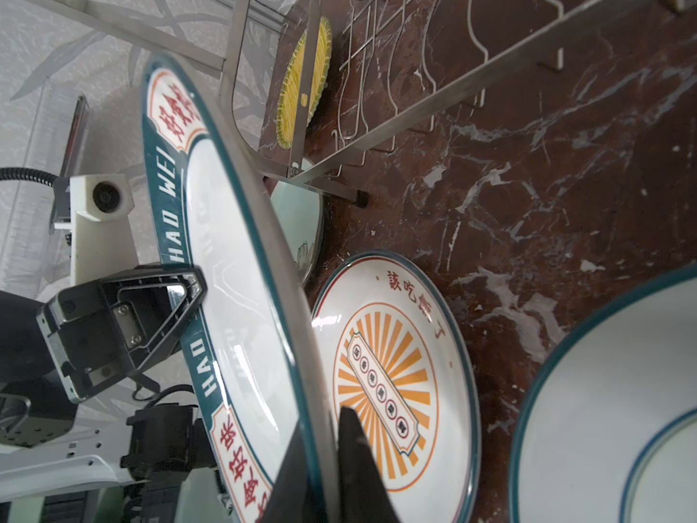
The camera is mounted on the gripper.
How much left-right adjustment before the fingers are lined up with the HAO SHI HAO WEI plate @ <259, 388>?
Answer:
Left by 2.9 centimeters
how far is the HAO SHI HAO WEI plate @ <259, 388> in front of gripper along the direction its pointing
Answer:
About 4.7 centimeters
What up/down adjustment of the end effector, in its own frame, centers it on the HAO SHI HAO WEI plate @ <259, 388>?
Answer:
Down by 4.4 centimeters
